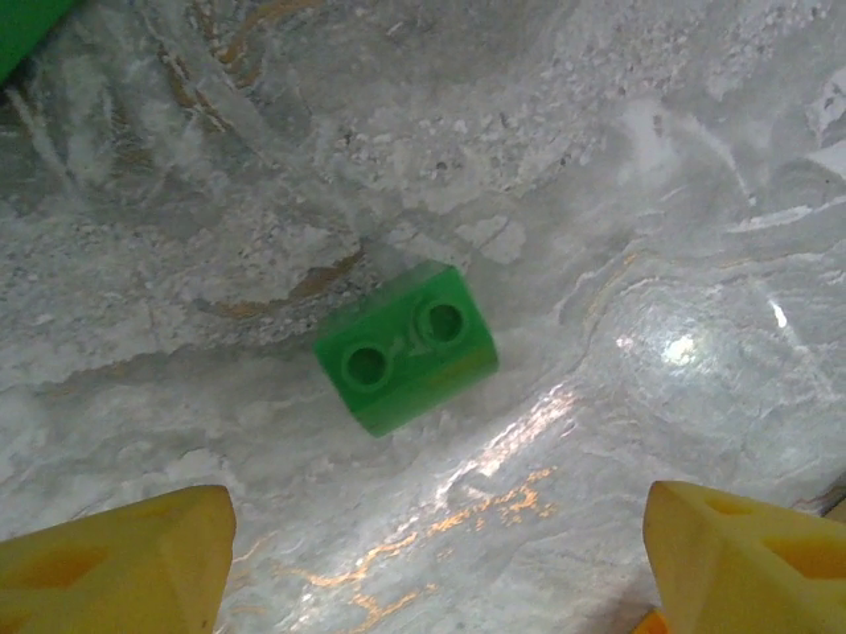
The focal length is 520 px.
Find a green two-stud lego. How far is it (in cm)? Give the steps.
Location: (406, 346)
Edges: (334, 386), (477, 307)
Size in pixels = √((477 − 334)² + (386 − 307)²) = 163 px
Actual size ≈ 3.1 cm
Depth = focal length × actual size ÷ size in pixels = 520 × 3.1 ÷ 163 = 9.9 cm
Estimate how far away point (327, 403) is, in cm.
12.8
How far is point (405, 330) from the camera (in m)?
0.096
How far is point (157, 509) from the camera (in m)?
0.080
